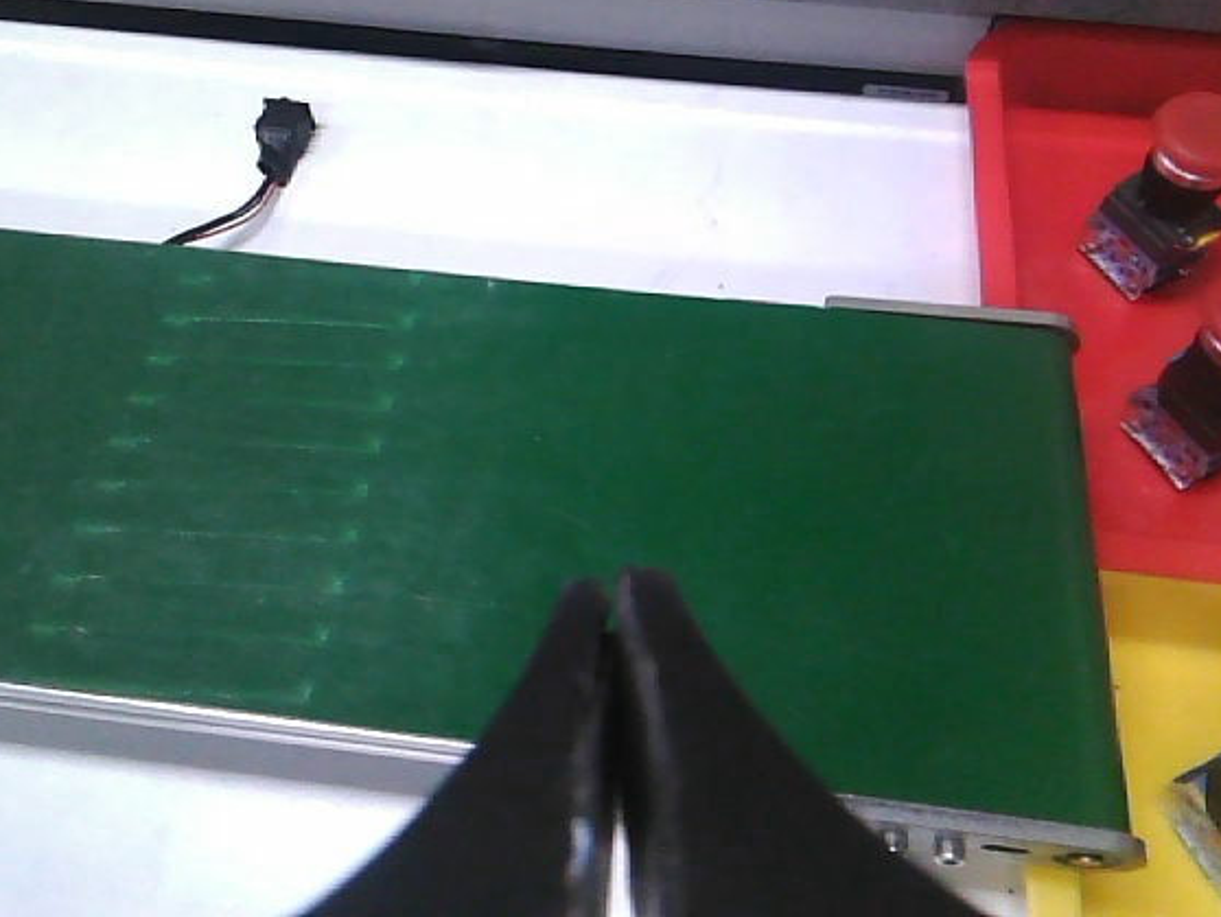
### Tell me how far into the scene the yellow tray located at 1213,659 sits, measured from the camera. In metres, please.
Approx. 0.35 m

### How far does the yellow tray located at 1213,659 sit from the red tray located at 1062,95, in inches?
Approx. 10 in

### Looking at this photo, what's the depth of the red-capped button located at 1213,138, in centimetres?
Approx. 37 cm

